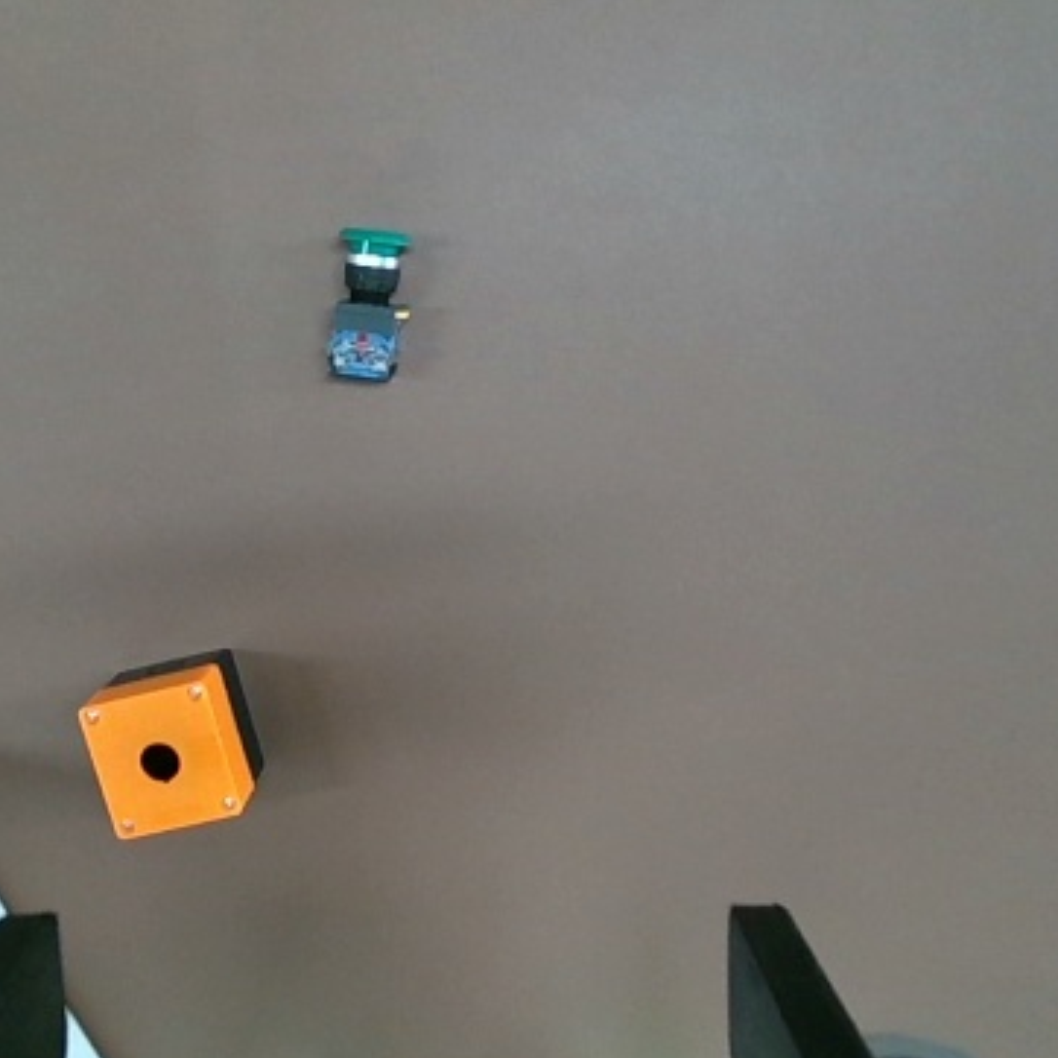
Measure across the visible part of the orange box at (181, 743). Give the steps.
Actual size ≈ 8.9 cm
Opposite edges: (97, 769), (254, 722)
Apparent size = √((254 - 97)² + (769 - 722)²) = 164 px
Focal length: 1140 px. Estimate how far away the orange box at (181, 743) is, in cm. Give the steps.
Distance = focal length · actual size / apparent size = 1140 · 8.9 / 164 = 61.9 cm
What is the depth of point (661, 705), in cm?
65.9
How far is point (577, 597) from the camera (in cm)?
64.9
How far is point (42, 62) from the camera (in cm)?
60.5
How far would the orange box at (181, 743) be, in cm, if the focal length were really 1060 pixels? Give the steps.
Distance = focal length · actual size / apparent size = 1060 · 8.9 / 164 = 57.5 cm
